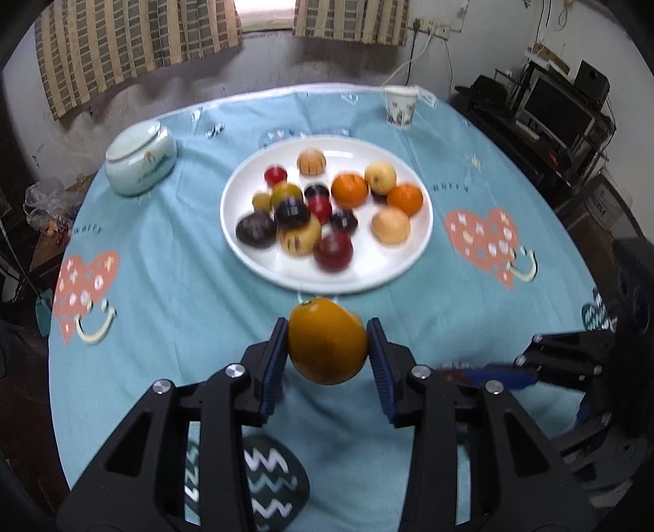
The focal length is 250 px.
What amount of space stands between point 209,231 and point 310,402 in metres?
0.22

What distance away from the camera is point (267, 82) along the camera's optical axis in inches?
33.20

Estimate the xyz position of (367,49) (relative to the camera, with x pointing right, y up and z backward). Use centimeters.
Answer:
(17.5, 91.3, -80.0)

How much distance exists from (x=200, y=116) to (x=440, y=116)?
22.11 inches

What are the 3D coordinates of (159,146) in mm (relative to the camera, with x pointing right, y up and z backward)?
(-256, 173, -292)

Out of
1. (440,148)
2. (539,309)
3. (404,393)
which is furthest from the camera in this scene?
(440,148)

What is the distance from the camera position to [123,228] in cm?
27.3

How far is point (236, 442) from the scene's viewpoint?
0.05 m

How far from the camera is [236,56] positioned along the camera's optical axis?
69.6cm

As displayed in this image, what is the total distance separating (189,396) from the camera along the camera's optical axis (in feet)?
0.23

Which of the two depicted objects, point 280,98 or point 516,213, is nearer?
point 516,213

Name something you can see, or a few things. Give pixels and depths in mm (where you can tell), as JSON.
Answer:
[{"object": "paper cup", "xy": [401, 107], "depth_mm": 405}, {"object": "pale ceramic jar", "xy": [141, 162], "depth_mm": 275}, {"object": "blue tablecloth", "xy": [172, 287], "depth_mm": 238}, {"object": "white plate", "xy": [254, 254]}, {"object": "orange fruit", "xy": [327, 342], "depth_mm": 102}]

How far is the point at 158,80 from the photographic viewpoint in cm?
63.7

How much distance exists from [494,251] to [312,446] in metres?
0.33

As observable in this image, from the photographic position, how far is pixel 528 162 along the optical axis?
2.441ft

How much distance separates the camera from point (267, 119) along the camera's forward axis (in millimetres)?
432

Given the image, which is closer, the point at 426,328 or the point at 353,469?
the point at 353,469

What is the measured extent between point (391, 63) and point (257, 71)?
607mm
